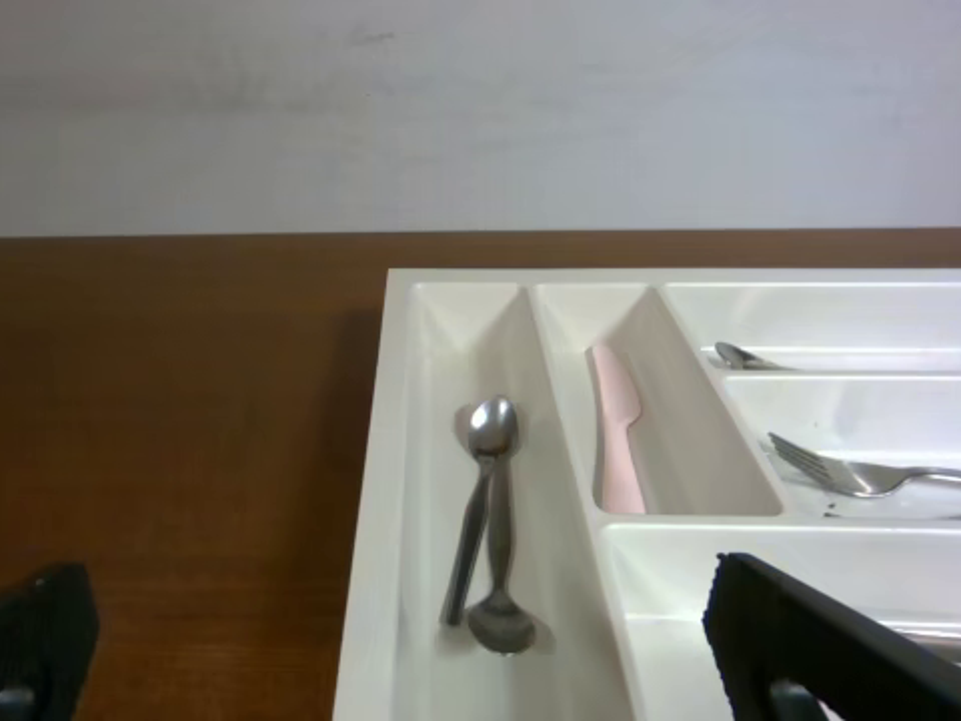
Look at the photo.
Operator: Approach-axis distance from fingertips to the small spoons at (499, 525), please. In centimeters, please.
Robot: Approx. 17.7 cm.
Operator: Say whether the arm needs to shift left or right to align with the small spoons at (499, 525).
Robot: Going by the photo, right.
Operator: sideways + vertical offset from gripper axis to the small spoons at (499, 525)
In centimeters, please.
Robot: The gripper should go 4.5 cm right and 13.7 cm down.
